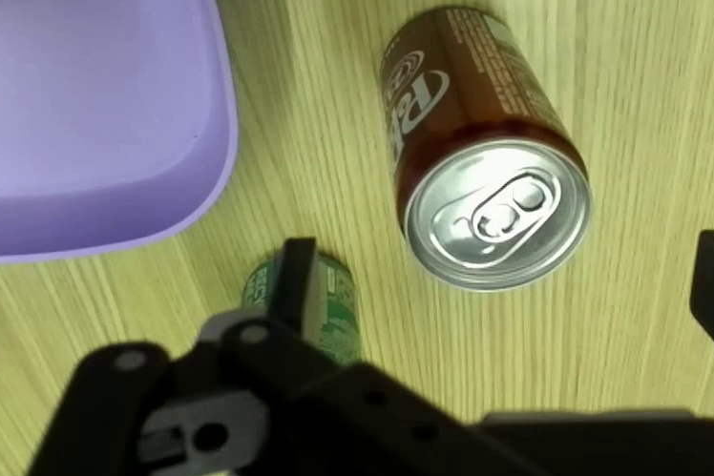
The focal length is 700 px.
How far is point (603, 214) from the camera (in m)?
0.332
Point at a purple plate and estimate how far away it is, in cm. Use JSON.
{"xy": [64, 68], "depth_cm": 27.6}
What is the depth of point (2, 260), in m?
0.293
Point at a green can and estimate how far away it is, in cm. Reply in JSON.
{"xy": [342, 318], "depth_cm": 30.3}
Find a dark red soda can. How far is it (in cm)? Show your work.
Location: (459, 75)
Opposite edges: (395, 193), (551, 104)
Apparent size = √((551 - 395)² + (193 - 104)²) = 180 px
Physical size ≈ 5.4 cm
Distance from the camera = focal length × physical size / apparent size = 700 × 5.4 / 180 = 21.0 cm
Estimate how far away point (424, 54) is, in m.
0.240
